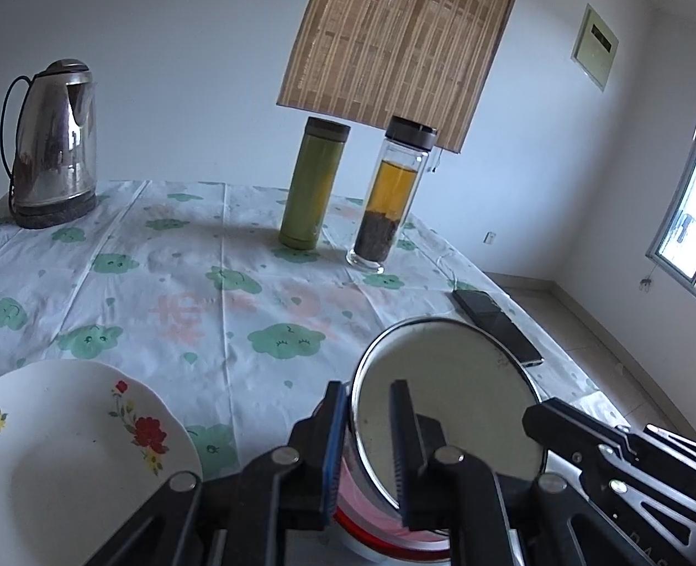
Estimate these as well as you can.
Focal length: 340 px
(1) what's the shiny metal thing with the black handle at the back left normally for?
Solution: It's a kettle, used for boiling water.
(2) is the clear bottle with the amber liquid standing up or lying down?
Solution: Standing upright
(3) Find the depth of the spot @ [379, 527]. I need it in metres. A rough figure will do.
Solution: 0.1 metres
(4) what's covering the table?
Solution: A white tablecloth with green cloud-like prints
